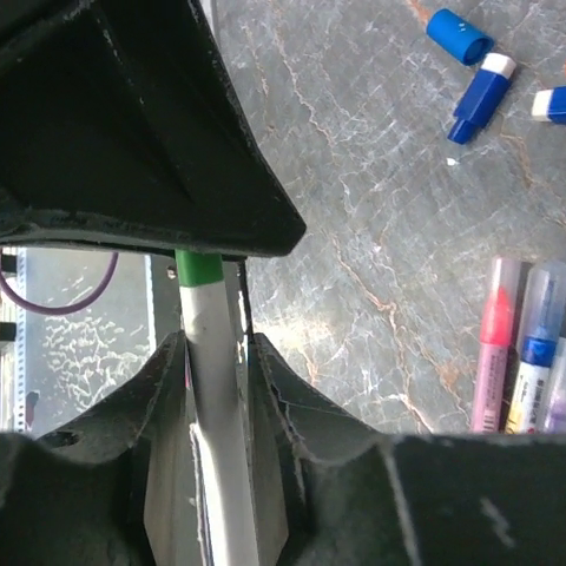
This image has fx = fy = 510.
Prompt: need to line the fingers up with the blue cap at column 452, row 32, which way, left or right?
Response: right

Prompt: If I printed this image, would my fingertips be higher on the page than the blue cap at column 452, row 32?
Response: no

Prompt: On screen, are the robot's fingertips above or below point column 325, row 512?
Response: above

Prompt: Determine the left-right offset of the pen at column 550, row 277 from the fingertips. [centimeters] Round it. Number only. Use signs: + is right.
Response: +14

